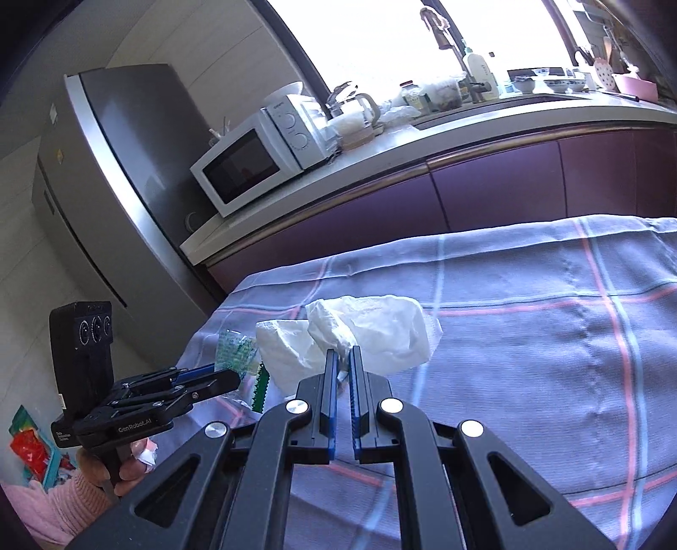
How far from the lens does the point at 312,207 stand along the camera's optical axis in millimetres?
587

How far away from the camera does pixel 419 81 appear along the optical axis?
73.0 cm

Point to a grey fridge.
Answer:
[114,191]

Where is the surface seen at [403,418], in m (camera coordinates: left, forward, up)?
(-0.019, 0.070, -0.037)

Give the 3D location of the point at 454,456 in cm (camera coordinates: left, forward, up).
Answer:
(-3.3, 6.0, -4.8)

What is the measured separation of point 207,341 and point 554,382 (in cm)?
43.2

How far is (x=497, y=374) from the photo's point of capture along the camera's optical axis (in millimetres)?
150

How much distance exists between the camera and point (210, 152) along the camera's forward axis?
706 mm

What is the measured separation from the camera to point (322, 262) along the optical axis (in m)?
0.385

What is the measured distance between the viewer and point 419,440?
0.060 metres

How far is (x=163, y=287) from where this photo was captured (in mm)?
734

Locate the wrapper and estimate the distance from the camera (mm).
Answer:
(235, 351), 196 mm

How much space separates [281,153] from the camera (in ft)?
2.215

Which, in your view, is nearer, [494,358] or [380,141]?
[494,358]

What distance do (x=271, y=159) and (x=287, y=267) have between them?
463 millimetres

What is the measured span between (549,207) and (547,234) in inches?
16.51

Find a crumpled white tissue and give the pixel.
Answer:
(372, 330)

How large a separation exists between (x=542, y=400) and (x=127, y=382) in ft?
1.088

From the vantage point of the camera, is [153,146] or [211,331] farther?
[153,146]

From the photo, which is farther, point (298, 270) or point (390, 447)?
point (298, 270)
